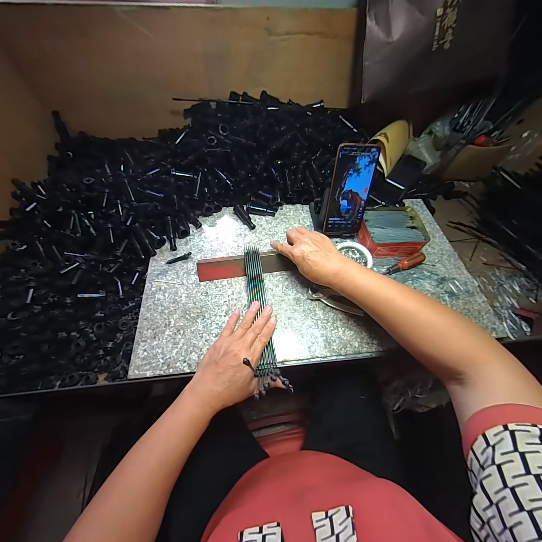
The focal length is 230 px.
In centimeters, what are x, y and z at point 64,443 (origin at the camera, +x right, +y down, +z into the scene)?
(-87.0, 72.8, 97.1)

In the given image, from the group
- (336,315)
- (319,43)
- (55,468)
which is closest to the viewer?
(336,315)

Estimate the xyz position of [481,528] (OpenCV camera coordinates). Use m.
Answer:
(0.178, 0.217, 0.194)

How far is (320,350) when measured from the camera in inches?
14.90

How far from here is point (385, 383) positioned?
88.2cm

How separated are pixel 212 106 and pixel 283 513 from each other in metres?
0.775

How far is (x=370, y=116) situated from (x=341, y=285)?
1.684 ft

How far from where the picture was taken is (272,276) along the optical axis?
1.473 ft

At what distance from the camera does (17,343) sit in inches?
14.11

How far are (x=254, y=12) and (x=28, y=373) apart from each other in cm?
76.3

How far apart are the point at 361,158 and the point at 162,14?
0.487 m

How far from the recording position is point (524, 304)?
477 mm

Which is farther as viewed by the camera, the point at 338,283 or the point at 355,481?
the point at 338,283

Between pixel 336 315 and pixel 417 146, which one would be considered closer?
pixel 336 315

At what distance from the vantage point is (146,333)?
0.382 m

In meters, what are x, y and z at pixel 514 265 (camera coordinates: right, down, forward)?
(0.560, -0.013, 0.530)

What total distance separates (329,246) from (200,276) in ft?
0.789

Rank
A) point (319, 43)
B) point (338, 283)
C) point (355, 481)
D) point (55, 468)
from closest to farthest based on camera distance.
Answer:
1. point (355, 481)
2. point (338, 283)
3. point (319, 43)
4. point (55, 468)

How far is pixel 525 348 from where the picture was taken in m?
1.159

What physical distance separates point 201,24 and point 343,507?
81.3 cm

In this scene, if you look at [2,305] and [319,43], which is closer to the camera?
[2,305]

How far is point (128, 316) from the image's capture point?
410 millimetres

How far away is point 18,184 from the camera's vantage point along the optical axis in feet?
1.520
